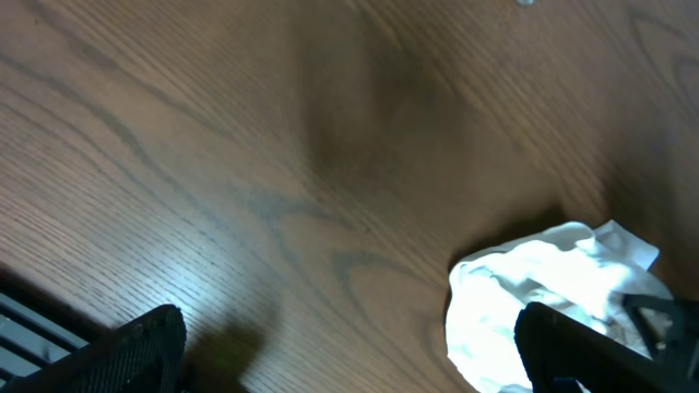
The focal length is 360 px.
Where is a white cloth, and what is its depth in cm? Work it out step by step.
Pixel: (569, 268)
Opposite edges: (446, 336), (653, 276)
Span in pixels = √((653 - 446)² + (336 - 276)²) = 216 px
Physical span ≈ 20.5 cm
Depth = focal length × physical span / span in pixels = 360 × 20.5 / 216 = 34.2 cm
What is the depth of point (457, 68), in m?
0.389
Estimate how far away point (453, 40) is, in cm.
38.8
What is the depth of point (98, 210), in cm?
31.1
